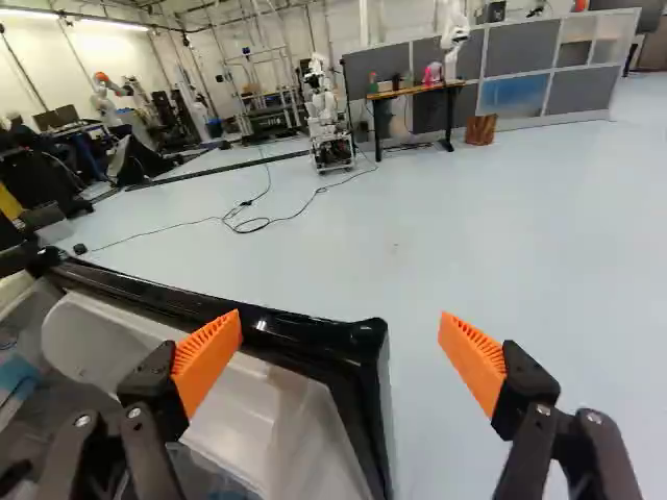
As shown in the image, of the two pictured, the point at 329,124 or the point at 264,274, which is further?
the point at 329,124

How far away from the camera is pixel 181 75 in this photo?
681.2 cm

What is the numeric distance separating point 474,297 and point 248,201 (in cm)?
241.8

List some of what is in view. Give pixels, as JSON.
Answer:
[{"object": "white liner", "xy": [302, 418]}]

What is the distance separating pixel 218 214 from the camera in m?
2.59

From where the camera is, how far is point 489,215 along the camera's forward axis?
70.39 inches

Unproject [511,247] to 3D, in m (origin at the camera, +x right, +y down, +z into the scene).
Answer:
(0.987, -0.084, 1.464)

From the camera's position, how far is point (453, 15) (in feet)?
7.83

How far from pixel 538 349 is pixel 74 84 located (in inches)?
333.75

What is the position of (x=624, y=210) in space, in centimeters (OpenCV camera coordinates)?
(185.3, -33.8, 158.6)

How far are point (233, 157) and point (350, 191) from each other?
326.4 centimetres

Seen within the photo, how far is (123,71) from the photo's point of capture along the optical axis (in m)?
5.91

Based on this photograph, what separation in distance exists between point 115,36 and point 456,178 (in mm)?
8810

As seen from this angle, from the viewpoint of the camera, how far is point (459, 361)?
6.21 inches

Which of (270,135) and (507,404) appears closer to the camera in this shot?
(507,404)

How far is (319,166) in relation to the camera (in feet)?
10.04

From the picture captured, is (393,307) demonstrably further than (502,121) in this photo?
No

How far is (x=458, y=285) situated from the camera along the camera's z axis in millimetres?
1277
